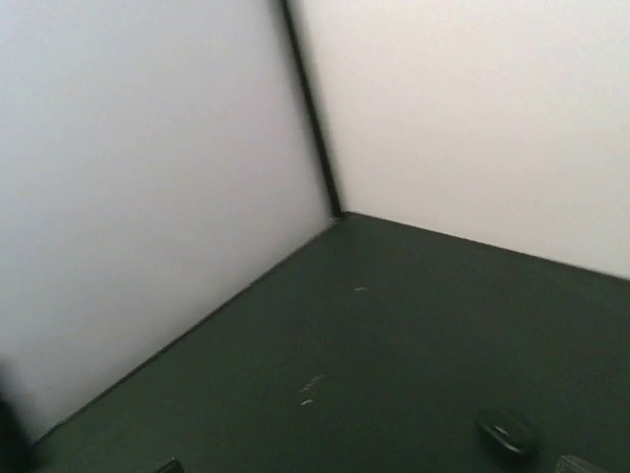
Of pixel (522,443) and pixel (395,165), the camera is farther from pixel (395,165).
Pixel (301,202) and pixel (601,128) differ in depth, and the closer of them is pixel (601,128).
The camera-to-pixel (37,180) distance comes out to 63.5 centimetres.
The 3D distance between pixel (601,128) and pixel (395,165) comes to 35.8 centimetres.
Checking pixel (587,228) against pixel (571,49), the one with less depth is pixel (571,49).
